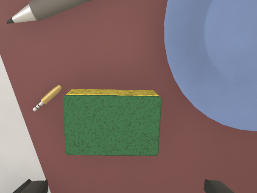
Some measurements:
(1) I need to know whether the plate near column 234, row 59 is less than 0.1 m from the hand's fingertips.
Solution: no
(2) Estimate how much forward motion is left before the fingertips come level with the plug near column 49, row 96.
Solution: approx. 5.0 in
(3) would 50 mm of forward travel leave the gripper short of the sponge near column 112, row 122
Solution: yes
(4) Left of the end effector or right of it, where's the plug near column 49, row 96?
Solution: left
